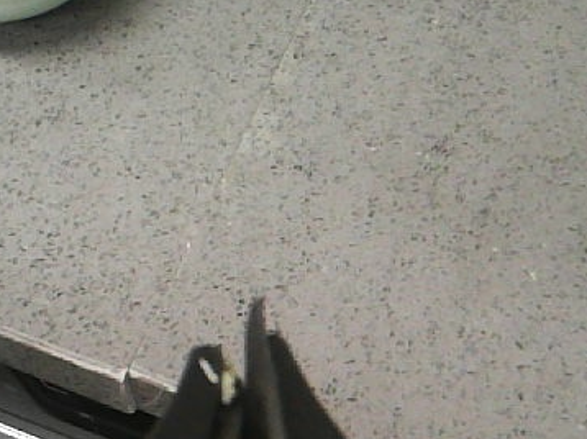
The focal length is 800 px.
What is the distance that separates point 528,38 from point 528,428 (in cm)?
18.9

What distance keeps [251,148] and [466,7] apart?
13.5cm

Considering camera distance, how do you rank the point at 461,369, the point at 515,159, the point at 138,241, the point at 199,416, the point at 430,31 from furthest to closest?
the point at 430,31, the point at 515,159, the point at 138,241, the point at 461,369, the point at 199,416

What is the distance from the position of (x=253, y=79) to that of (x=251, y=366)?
0.899ft

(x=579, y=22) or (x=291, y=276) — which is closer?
(x=291, y=276)

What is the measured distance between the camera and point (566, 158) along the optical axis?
13.79 inches

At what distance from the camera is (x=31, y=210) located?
323mm

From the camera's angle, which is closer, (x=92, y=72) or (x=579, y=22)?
(x=92, y=72)

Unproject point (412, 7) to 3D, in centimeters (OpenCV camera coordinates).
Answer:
(5.8, -10.4, 39.5)

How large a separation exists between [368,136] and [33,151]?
0.145 meters

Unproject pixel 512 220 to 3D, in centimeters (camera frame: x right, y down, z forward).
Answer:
(8.8, 0.0, 33.2)

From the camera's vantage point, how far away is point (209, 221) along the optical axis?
1.066 ft

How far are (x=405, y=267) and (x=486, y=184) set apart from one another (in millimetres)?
54

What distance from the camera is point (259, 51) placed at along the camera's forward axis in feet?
1.233

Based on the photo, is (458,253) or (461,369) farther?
(458,253)

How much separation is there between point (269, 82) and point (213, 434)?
291 millimetres

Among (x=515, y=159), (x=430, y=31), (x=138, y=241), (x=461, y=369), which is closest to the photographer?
(x=461, y=369)

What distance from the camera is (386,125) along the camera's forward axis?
0.356m

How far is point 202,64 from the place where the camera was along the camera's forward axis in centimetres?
37.0

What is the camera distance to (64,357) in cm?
29.1

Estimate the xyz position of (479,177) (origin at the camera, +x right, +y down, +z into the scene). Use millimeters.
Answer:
(78, -18, 343)

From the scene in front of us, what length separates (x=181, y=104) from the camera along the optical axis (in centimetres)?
35.7

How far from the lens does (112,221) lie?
0.323m
